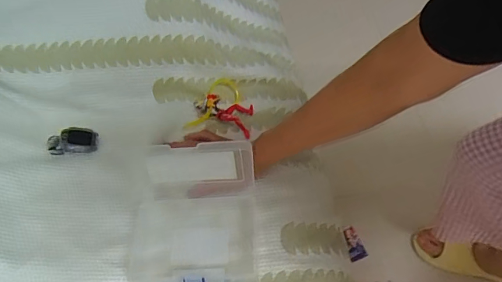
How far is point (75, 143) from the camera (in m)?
0.611
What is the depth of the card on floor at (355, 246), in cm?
94.2
